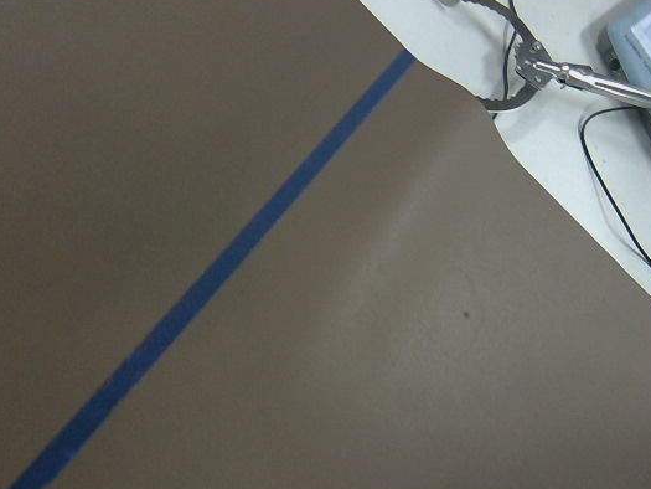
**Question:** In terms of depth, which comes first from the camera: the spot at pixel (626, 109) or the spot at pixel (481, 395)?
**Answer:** the spot at pixel (481, 395)

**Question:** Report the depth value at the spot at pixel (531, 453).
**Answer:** 12.3 in

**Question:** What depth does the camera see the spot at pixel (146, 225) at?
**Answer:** 10.1 in

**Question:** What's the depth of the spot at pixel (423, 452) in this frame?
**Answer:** 11.2 in

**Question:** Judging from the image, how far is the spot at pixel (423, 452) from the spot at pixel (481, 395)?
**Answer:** 1.9 in

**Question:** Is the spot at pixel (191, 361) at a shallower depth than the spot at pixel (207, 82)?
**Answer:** yes

